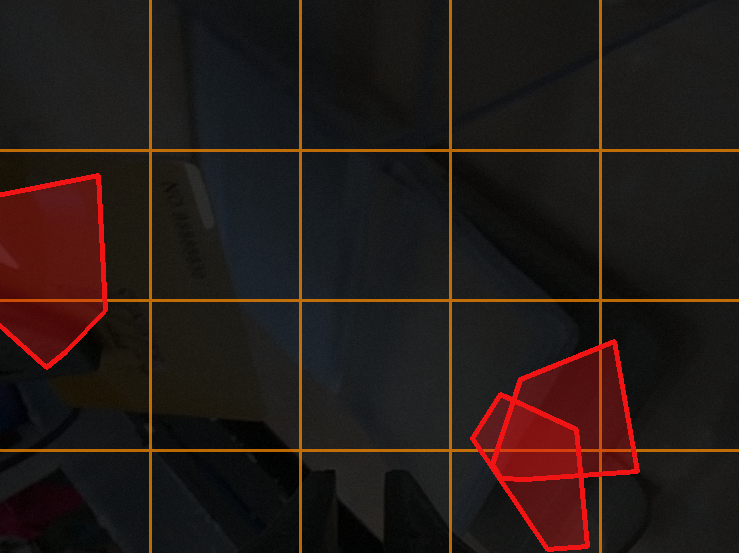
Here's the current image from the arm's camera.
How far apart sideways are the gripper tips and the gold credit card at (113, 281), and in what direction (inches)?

2 left

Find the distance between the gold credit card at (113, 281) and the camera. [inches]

6

